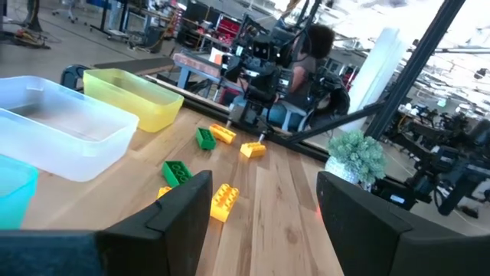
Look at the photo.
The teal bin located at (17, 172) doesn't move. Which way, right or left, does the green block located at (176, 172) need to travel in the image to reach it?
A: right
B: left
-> B
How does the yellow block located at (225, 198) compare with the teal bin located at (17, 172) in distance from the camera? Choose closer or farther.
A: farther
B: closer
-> A
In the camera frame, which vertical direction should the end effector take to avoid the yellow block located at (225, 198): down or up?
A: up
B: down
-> A
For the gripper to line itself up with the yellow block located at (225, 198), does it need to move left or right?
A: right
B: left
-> B
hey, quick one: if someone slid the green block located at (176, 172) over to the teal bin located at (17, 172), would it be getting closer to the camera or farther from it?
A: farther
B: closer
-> B
